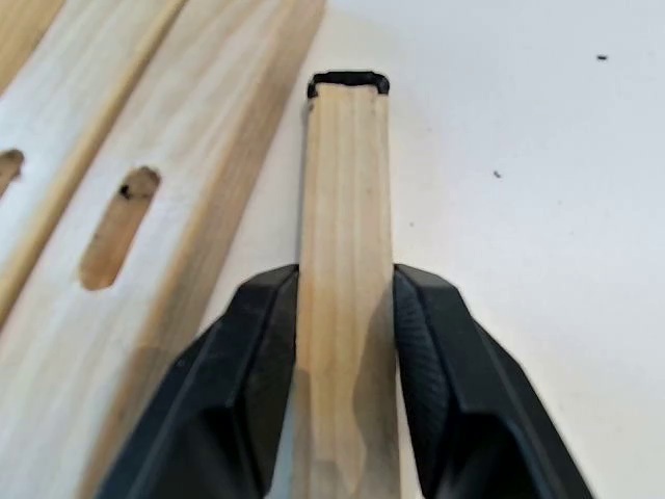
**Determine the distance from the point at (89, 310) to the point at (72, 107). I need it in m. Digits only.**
0.08

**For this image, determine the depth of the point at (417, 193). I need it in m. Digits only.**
0.12

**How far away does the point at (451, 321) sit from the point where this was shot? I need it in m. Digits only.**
0.06

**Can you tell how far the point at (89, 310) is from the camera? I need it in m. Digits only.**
0.08

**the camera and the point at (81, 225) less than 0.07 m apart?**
No.

